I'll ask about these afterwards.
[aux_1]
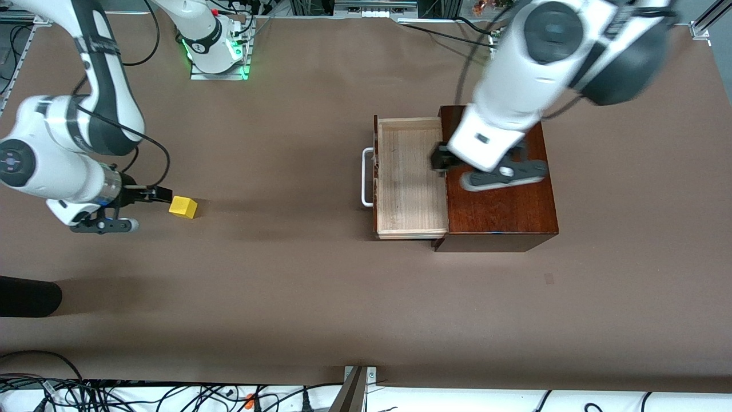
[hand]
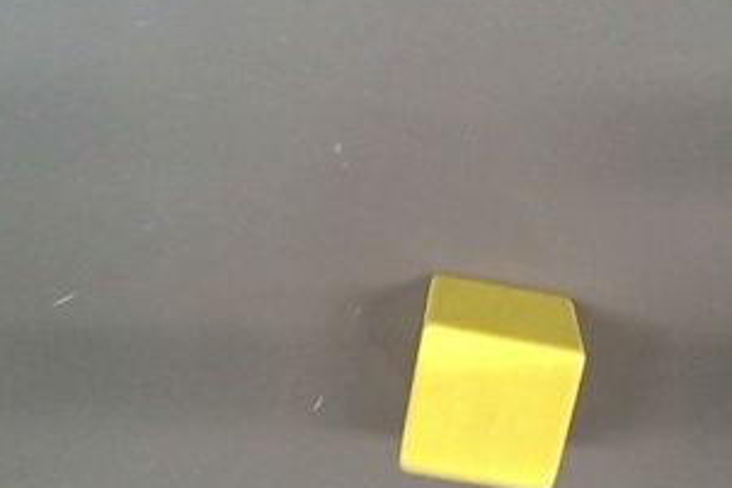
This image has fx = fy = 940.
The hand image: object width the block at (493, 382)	49 mm.
